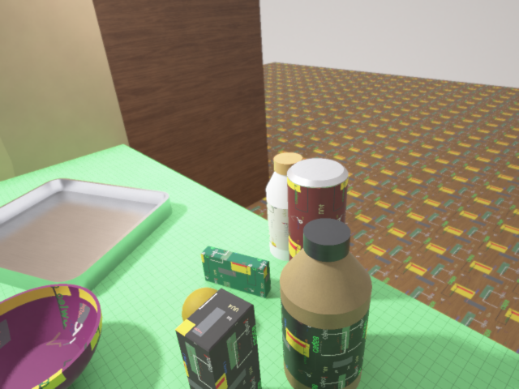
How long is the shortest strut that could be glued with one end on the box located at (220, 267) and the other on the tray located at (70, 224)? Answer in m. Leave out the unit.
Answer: 0.113
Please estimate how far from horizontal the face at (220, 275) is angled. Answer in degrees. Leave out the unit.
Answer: 90
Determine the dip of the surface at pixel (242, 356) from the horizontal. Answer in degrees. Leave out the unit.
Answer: 90
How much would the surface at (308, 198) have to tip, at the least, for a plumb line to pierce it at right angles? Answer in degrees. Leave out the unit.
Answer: 90
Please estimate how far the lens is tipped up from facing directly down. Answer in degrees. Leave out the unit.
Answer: 61
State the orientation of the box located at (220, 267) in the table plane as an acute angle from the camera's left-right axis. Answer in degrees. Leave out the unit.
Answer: 25
